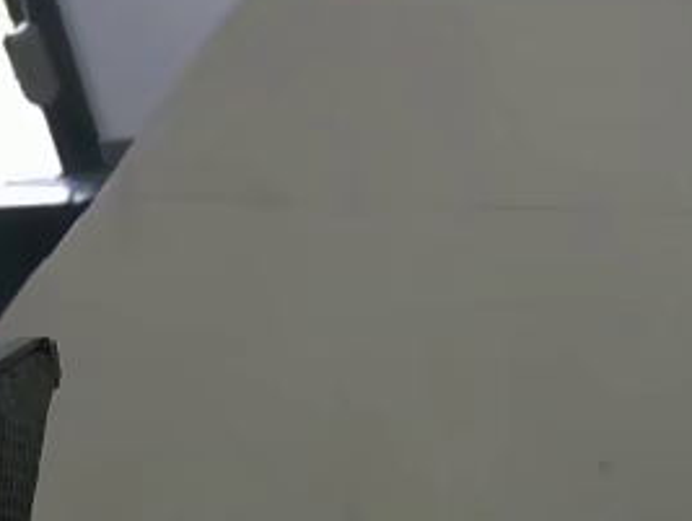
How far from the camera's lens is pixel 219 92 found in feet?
1.42

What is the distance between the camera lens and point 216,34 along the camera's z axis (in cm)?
48.5

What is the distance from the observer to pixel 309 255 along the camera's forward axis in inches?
12.76

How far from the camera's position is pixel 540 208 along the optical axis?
0.33m

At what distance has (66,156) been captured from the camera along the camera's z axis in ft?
3.44

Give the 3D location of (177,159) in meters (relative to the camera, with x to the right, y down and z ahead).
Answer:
(-0.064, -0.038, 0.388)

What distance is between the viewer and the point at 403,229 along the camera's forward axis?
12.95 inches

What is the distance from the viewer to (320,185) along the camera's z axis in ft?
1.18

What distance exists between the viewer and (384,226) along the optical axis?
332 millimetres

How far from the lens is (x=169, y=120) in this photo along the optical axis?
0.42m
